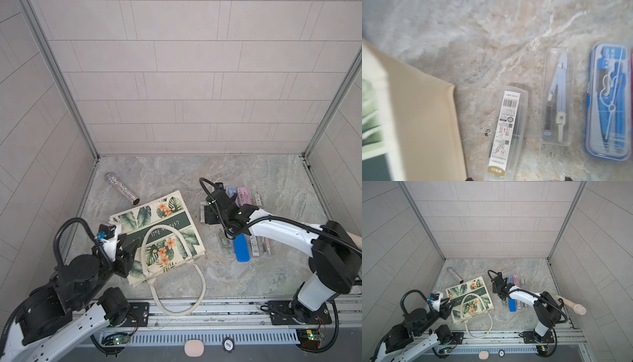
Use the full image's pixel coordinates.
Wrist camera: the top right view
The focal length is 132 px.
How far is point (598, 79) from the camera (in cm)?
19.0
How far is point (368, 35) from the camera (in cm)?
29.5
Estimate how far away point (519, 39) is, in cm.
23.9
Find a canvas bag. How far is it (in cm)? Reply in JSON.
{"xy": [401, 116], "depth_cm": 12.6}
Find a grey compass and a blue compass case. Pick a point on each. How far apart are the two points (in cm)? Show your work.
Grey compass: pixel (559, 97), depth: about 20.5 cm
Blue compass case: pixel (608, 103), depth: about 17.9 cm
Gap in the image plane: about 5.9 cm
Depth gap = 20.5 - 17.9 = 2.6 cm
Total distance = sqrt(gap in the image plane^2 + depth gap^2) = sqrt(5.9^2 + 2.6^2) = 6.4 cm
